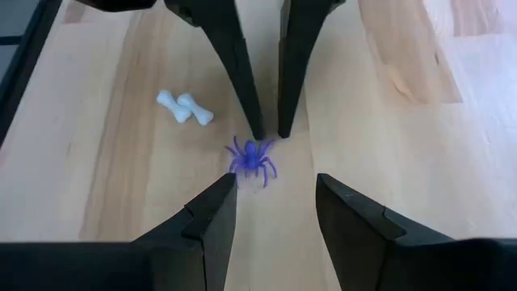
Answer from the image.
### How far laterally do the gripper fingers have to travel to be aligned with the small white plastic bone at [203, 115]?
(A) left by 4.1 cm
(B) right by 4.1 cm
(A)

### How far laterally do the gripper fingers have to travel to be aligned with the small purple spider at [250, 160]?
Left by 1.4 cm.

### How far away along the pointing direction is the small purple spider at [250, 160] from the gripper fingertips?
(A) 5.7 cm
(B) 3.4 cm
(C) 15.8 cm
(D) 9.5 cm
(B)

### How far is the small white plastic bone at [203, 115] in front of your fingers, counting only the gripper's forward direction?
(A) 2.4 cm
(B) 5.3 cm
(B)

